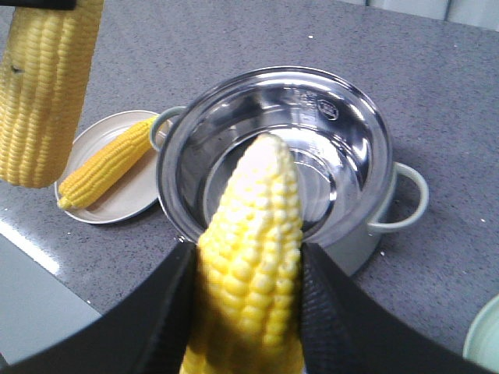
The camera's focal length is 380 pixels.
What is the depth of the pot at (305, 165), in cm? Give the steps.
Physical size ~ 30.1 cm
Opposite edges: (151, 133), (427, 191)
Size in the image = sqrt((427 - 151)**2 + (191 - 133)**2) = 282 px
Depth = focal length * physical size / size in the image = 380 * 30.1 / 282 = 40.6 cm
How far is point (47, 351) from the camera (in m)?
0.06
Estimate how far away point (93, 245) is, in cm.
49.5
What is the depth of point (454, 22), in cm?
60.8
